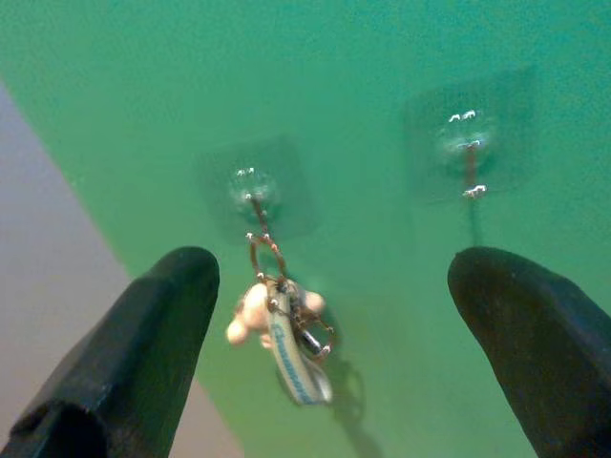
[request] Looking at this photo, what's the depth of the bare hook seen at (465, 156) (mm)? A rough figure will do. Format: JSON
[reply] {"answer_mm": 162}
[request] What's the length of the vector from the bare hook seen at (465, 156) to pixel (298, 92) (mm)? A rough figure will do. Format: JSON
[reply] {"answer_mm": 74}
[request] Along the viewing direction, how far away is pixel (211, 308) (mm)? A rough figure will do. Format: JSON
[reply] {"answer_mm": 101}
[request] Depth to pixel (479, 115), please. [mm] A rough figure will do. Format: JSON
[reply] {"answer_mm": 152}
[request] For this image, is the camera closer to pixel (284, 334) or not, when compared with pixel (295, 292)? Format: JSON
[reply] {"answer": true}
[request] What's the depth to pixel (298, 92) (mm)? A rough figure will do. Format: JSON
[reply] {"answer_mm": 151}
